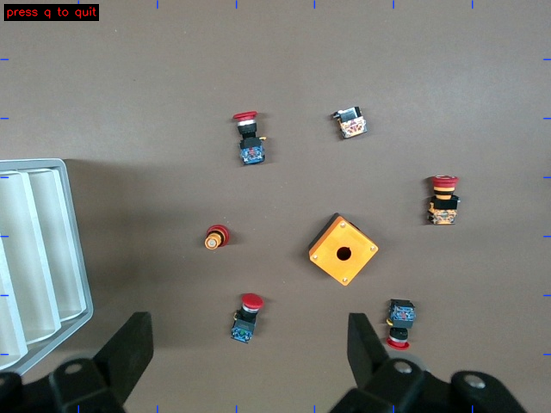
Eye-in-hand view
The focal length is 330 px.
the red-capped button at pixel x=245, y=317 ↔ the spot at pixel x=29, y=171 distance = 15.7 inches
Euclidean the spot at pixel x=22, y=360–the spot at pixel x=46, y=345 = 1.4 inches
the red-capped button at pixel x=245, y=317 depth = 22.3 inches
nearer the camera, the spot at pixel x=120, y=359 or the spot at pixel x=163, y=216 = the spot at pixel x=120, y=359
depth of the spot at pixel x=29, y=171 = 19.1 inches
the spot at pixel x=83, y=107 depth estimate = 21.0 inches
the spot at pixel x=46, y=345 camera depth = 19.1 inches
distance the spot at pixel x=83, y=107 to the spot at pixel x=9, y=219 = 8.0 inches
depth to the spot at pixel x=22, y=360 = 17.7 inches
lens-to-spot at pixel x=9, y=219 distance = 18.0 inches
